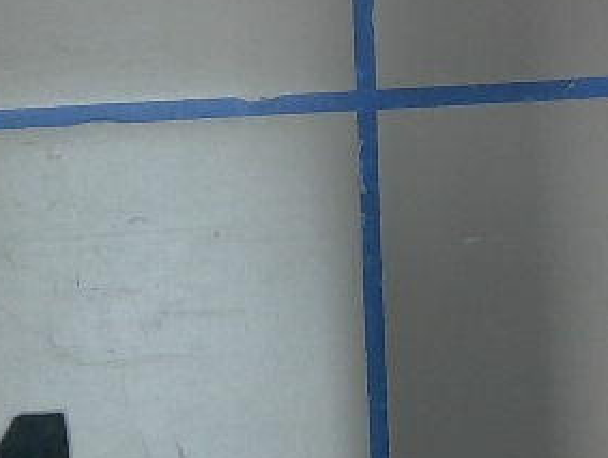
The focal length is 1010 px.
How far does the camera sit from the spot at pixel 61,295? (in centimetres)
50.8 centimetres.
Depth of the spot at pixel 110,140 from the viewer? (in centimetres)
49.1 centimetres.
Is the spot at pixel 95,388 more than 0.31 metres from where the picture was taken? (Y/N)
Y.
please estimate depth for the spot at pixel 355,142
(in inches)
19.4 inches.
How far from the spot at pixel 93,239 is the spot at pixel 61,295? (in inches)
1.3 inches.
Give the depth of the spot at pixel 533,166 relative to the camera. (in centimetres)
49.4 centimetres.
